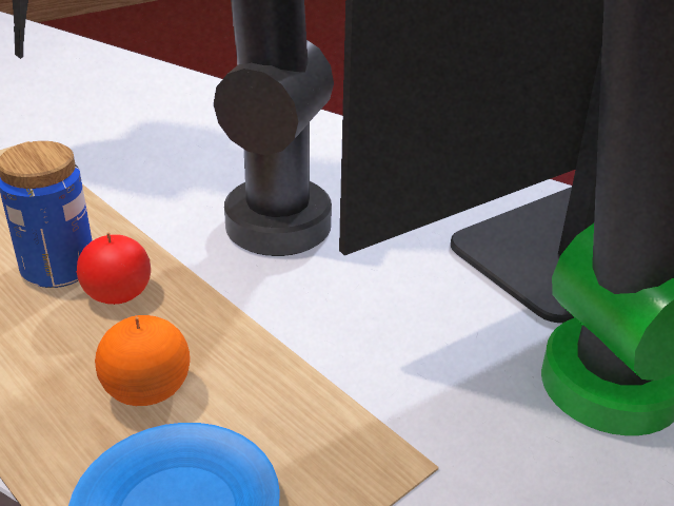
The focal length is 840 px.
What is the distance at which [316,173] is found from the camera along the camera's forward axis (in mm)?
1006

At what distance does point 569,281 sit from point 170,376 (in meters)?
0.323

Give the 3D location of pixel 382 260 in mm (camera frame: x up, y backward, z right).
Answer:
(-8, -862, 47)

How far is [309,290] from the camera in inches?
32.26

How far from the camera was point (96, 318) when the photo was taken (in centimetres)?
77.4

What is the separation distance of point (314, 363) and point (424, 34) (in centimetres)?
29.7

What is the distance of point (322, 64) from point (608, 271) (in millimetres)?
357

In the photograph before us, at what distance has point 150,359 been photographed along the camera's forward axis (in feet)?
2.123

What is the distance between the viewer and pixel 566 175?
8.150 feet

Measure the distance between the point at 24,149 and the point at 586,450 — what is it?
555 millimetres

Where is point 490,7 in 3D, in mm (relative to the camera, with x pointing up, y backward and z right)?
(187, -635, 117)

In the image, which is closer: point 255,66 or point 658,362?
point 658,362

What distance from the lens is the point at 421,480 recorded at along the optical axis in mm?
628

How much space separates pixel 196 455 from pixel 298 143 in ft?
1.075

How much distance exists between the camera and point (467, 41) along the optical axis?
63.8 cm

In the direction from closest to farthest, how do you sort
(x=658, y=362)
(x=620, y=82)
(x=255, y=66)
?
(x=620, y=82)
(x=658, y=362)
(x=255, y=66)

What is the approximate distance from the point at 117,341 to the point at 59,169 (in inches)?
7.32

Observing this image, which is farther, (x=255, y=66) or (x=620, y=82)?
(x=255, y=66)

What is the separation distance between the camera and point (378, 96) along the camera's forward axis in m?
0.615

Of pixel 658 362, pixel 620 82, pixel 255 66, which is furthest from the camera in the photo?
pixel 255 66

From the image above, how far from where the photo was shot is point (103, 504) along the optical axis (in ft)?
1.951

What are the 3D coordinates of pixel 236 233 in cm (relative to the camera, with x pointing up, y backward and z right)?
(2.0, -86.5, -10.3)
